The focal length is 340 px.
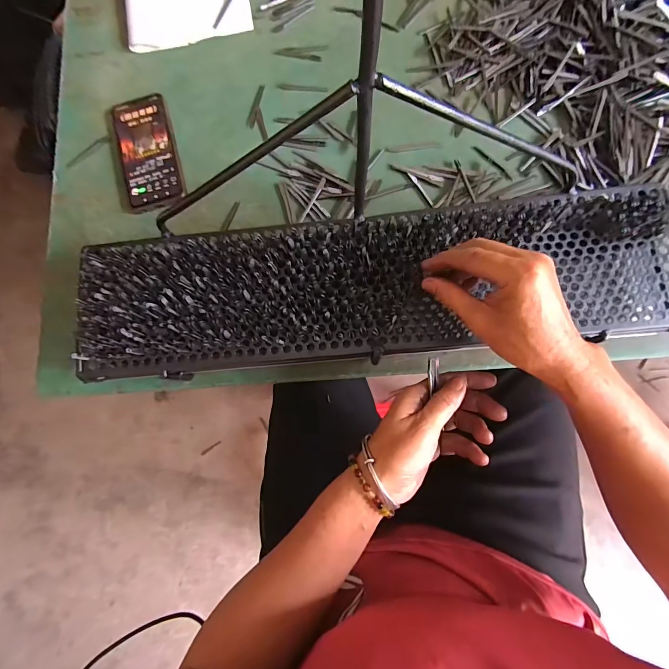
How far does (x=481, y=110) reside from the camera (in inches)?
16.98

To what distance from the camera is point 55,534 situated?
1.030 meters

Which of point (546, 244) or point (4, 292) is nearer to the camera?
point (546, 244)

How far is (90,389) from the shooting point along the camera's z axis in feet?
1.328

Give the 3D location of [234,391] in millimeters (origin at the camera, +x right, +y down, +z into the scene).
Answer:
(-302, 172, 1020)

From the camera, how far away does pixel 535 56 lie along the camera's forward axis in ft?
1.403

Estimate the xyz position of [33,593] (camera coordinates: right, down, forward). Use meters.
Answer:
(-0.904, 0.779, 1.013)

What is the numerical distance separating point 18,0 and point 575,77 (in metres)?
1.174

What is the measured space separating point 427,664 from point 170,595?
1.093 metres

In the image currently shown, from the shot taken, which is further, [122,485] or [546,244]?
[122,485]

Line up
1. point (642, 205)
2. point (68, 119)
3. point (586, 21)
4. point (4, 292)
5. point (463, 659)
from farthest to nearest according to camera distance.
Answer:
point (4, 292), point (68, 119), point (586, 21), point (642, 205), point (463, 659)

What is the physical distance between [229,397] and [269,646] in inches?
31.66

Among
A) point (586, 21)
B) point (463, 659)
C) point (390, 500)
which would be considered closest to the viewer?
point (463, 659)

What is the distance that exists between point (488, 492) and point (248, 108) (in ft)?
1.913

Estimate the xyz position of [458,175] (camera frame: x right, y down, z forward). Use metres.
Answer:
(0.154, -0.197, 0.417)

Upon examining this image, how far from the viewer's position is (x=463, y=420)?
304 millimetres

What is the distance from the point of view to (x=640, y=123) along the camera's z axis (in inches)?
15.61

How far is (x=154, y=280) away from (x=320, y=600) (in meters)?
0.329

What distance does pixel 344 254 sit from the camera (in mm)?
343

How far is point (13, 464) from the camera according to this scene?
1.097 metres

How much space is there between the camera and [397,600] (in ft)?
0.938

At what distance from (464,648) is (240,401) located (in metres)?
0.899

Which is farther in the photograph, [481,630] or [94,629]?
[94,629]
